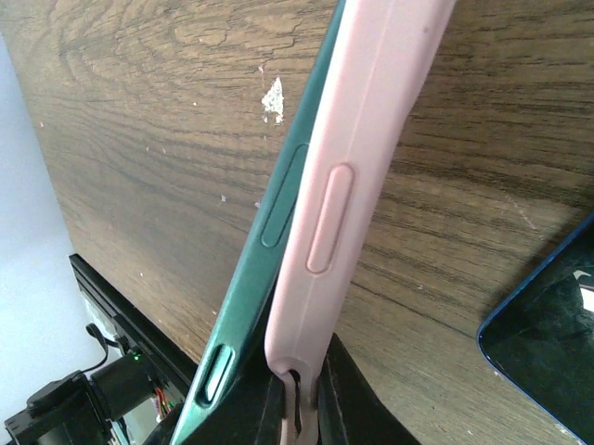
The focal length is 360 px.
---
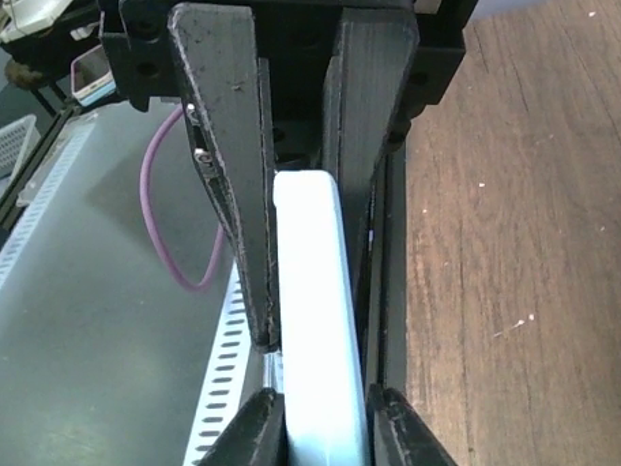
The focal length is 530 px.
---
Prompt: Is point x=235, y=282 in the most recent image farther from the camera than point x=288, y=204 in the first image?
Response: Yep

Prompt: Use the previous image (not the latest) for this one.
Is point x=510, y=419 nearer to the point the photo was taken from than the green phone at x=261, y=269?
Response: Nope

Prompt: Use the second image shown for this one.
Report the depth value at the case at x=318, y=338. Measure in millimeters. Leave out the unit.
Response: 86

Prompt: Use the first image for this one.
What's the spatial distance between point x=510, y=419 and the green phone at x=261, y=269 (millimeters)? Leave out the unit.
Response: 128

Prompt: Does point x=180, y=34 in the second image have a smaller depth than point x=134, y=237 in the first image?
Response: Yep

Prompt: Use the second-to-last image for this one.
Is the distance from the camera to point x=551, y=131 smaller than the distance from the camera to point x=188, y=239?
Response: Yep

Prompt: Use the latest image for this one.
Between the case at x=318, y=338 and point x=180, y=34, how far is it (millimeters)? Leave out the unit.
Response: 77

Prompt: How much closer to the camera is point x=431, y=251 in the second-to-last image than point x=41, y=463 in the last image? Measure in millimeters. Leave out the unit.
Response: 323

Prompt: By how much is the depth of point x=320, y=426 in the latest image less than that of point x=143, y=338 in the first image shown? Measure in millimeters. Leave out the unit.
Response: 368

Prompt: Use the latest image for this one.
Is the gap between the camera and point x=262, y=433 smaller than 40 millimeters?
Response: Nope

